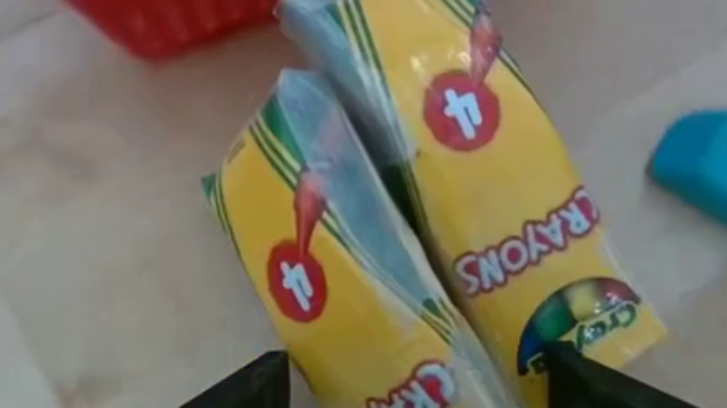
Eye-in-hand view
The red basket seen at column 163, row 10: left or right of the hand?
left
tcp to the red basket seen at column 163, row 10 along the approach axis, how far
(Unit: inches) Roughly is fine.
1
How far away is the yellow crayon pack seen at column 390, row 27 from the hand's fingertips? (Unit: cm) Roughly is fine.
6
